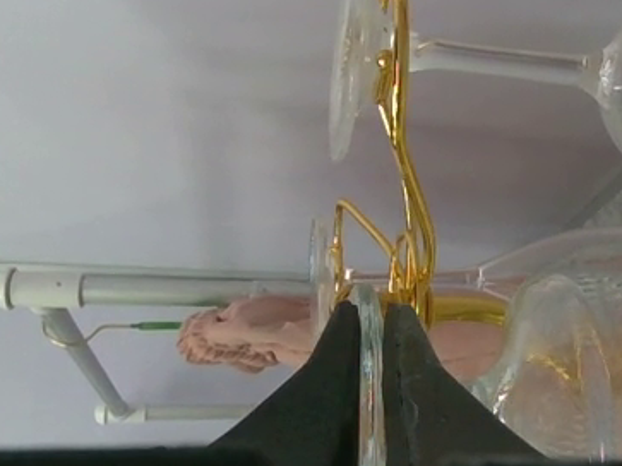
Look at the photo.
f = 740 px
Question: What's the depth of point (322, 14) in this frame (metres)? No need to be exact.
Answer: 0.55 metres

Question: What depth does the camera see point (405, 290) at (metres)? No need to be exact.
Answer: 0.24 metres

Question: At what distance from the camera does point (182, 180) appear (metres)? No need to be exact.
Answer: 0.82 metres

